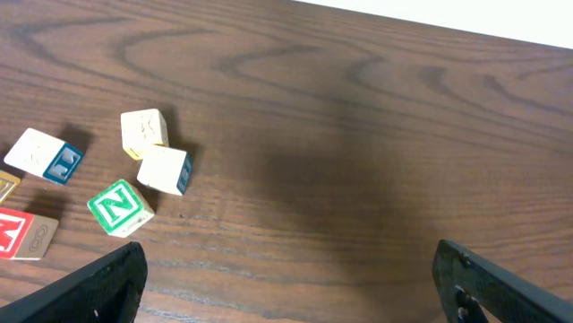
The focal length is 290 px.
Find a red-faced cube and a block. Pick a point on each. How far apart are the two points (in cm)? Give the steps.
Red-faced cube: at (27, 229), depth ~ 19.8 cm
Block: at (42, 155), depth ~ 21.5 cm
Gap across the image ~ 5.1 cm
Depth gap = 21.5 - 19.8 = 1.7 cm
Total distance = sqrt(gap across the image**2 + depth gap**2) = sqrt(5.1**2 + 1.7**2) = 5.4 cm
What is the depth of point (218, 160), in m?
0.26
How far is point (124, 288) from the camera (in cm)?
8.4
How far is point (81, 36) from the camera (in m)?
0.29
